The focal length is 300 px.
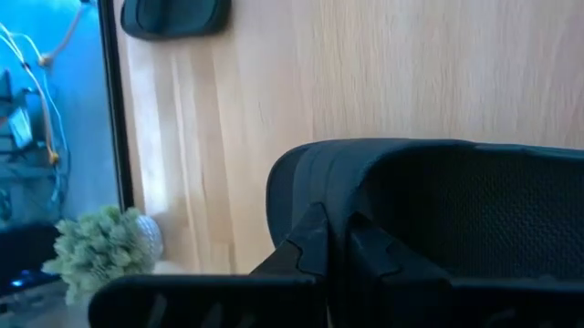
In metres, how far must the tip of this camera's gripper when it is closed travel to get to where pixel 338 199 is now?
0.020

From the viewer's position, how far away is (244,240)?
16.17 inches

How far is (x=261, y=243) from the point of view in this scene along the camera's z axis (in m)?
0.395

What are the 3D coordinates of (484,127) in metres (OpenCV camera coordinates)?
(0.173, -0.037, 0.266)

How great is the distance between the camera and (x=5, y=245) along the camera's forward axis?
2.263 meters

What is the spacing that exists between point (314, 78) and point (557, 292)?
13.40 inches

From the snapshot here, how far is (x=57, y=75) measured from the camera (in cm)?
269.8

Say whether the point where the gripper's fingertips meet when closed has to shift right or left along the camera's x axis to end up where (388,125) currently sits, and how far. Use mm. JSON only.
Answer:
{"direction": "right", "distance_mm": 88}

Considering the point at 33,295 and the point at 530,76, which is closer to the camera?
the point at 530,76

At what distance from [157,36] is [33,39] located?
3.584 m

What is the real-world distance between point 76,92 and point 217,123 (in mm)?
2789

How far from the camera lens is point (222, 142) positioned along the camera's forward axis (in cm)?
43.0

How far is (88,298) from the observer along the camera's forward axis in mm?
399

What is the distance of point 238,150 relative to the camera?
0.415 m

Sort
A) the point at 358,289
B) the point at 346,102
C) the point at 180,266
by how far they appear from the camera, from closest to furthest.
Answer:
the point at 358,289
the point at 346,102
the point at 180,266

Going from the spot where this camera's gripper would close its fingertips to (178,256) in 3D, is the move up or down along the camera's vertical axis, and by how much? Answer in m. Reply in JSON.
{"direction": "down", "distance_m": 0.127}

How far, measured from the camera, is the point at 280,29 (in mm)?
376

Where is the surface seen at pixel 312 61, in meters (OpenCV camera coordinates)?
(0.021, -0.127, 0.354)

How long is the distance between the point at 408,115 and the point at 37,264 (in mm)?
3198

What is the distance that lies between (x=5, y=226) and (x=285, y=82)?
336.7 centimetres

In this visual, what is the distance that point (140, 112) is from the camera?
53.1 centimetres

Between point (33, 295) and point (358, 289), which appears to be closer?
point (358, 289)

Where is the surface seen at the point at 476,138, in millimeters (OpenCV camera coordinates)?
(167, -27, 269)

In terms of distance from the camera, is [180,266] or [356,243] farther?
[180,266]

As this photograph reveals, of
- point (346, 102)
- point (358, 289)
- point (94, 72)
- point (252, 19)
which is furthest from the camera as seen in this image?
point (94, 72)

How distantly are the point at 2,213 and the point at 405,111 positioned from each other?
3.554m

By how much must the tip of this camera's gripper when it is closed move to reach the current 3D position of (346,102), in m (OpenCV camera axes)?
(0.048, -0.092, 0.223)
